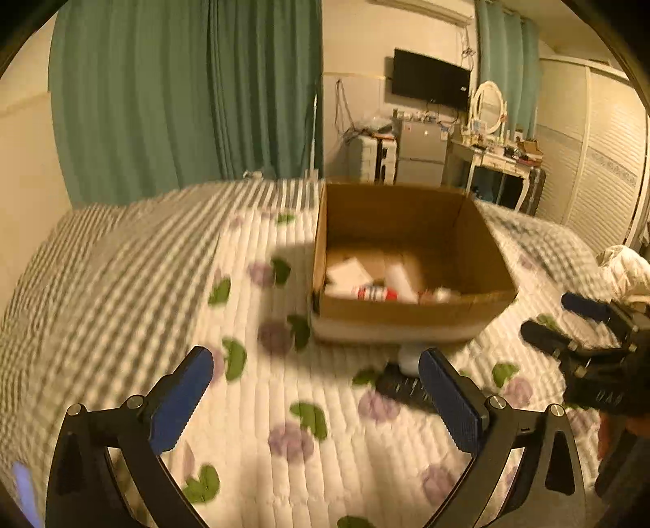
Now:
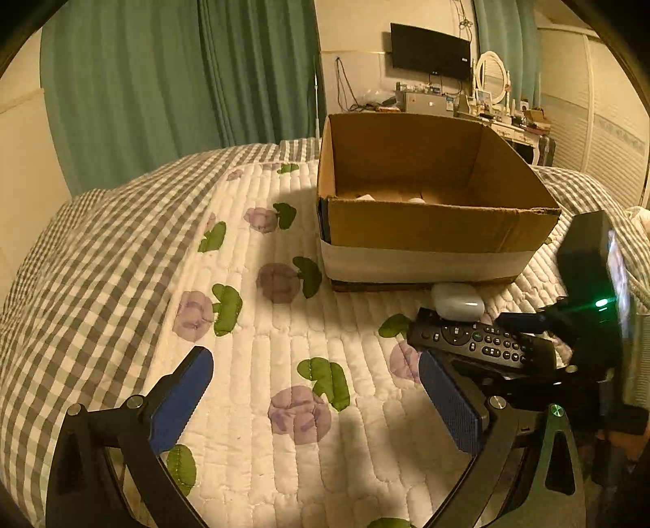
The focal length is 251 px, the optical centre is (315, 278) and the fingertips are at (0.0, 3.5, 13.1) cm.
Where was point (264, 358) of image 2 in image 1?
[264, 400]
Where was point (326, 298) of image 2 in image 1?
[313, 352]
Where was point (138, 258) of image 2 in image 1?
[158, 312]
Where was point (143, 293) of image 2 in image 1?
[166, 346]
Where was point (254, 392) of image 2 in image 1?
[257, 426]
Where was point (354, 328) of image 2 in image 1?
[333, 378]
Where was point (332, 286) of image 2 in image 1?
[318, 341]
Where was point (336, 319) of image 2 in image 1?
[320, 370]
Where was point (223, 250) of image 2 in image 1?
[229, 305]
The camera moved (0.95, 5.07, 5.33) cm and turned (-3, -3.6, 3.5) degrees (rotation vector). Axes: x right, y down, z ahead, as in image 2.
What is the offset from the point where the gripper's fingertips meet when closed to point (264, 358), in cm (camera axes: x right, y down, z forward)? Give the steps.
Same point in image 1: (264, 400)
Lens distortion: too large to triangulate
Depth by eye: about 17.7 cm
Right of the camera: about -3.8 cm
Down from the camera: about 6.0 cm
From the fingertips = (right, down, depth) - fingertips = (-3.8, 6.0, 17.7) - (0.0, 3.5, 13.1) = (-3.8, 2.5, 4.6) cm
If I closed now, would that point be between the fingertips? no
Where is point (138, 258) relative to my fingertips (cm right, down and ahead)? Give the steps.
Same point in image 1: (158, 312)
Lens distortion: too large to triangulate
Depth by eye: about 18.2 cm
Right of the camera: about -15.7 cm
Down from the camera: about -1.7 cm
From the fingertips = (right, down, depth) - fingertips = (-15.7, -1.7, 18.2) - (0.0, 3.5, 13.1) = (-15.7, -5.2, 5.1) cm
If I closed now, would that point be between the fingertips? no
